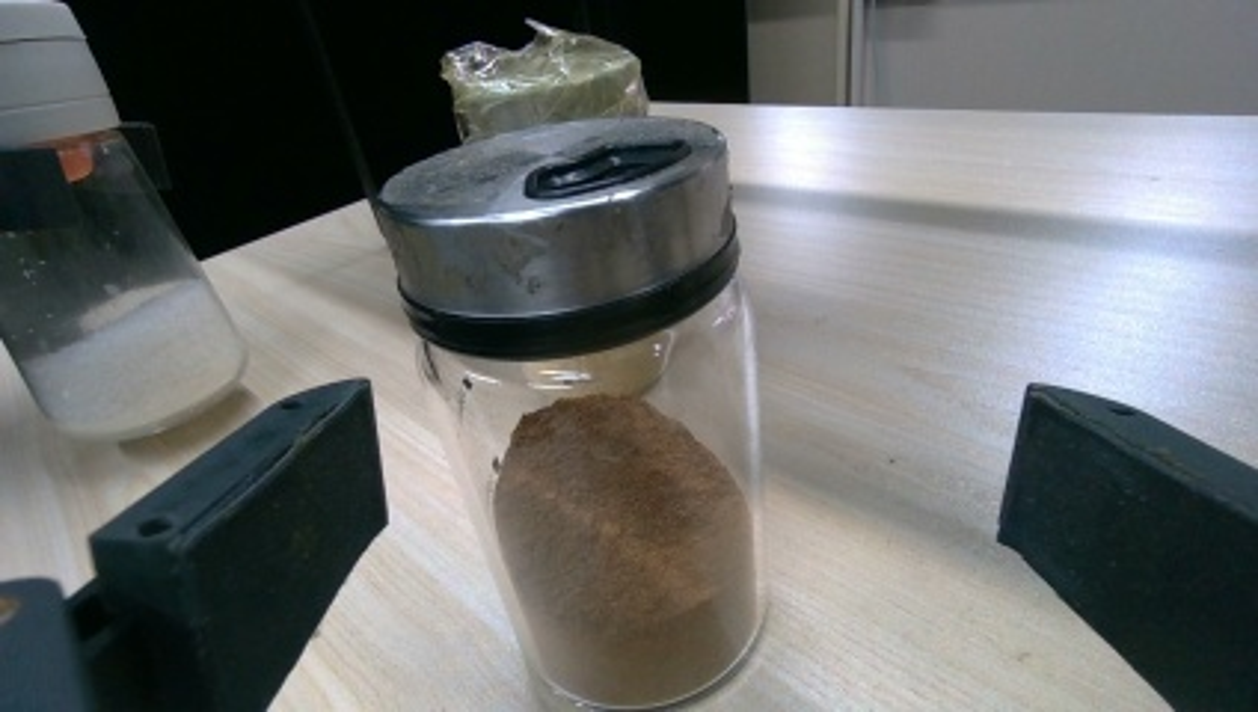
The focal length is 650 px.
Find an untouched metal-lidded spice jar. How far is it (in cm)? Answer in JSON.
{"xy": [556, 226], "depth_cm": 8.0}
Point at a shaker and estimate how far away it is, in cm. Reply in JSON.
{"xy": [123, 345], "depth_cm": 22.7}
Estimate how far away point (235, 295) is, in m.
0.379
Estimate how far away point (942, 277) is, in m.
0.270
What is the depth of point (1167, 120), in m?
0.391
